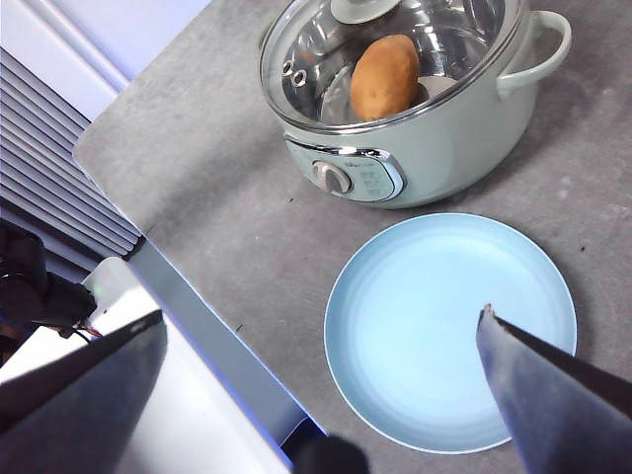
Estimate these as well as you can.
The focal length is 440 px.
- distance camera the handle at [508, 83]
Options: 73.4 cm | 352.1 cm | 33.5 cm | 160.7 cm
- 33.5 cm
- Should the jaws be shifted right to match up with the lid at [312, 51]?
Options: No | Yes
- No
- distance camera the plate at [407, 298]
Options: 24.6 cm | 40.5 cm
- 40.5 cm
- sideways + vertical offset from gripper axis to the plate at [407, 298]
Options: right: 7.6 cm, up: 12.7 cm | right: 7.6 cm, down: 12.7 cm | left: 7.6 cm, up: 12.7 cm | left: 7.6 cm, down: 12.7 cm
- right: 7.6 cm, down: 12.7 cm
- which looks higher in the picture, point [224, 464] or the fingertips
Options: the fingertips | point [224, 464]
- the fingertips
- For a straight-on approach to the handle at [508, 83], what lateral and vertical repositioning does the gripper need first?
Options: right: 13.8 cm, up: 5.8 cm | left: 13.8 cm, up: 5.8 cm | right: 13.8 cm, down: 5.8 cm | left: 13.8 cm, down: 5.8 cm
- right: 13.8 cm, up: 5.8 cm
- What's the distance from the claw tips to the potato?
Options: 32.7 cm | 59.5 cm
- 32.7 cm
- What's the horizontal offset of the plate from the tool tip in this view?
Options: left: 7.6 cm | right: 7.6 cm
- right: 7.6 cm
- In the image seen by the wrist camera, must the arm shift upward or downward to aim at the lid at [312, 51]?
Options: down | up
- up
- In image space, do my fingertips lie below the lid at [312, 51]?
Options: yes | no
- yes
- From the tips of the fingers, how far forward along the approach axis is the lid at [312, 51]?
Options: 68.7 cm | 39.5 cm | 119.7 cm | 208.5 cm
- 39.5 cm
